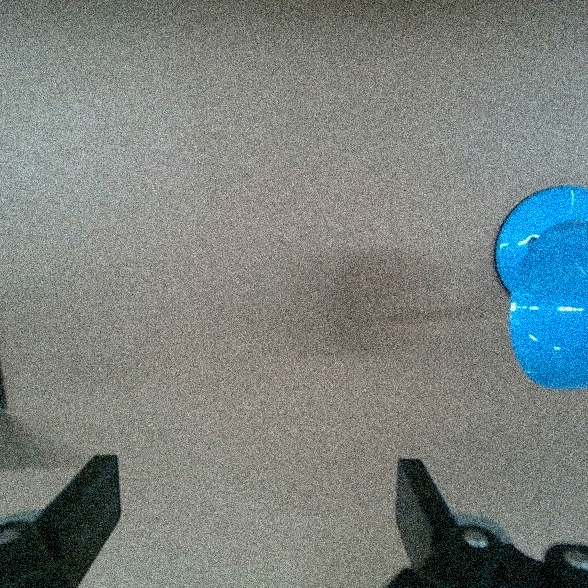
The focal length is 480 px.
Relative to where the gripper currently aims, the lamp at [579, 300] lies 0.192 m right and 0.041 m up.
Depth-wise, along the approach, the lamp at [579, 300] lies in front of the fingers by 0.136 m.
